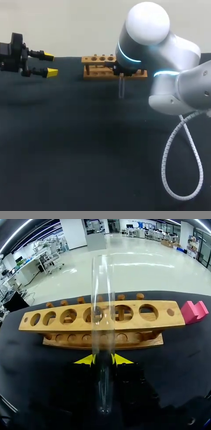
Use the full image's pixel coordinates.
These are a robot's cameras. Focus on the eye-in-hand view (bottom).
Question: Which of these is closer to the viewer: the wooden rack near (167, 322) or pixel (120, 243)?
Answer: The wooden rack near (167, 322)

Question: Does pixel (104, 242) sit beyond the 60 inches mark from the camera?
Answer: Yes

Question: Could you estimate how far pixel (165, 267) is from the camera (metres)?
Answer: 1.698 metres

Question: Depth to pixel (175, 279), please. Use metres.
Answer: 1.439 metres

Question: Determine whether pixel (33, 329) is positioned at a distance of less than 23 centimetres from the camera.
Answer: Yes

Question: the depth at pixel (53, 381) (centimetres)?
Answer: 13.6 centimetres

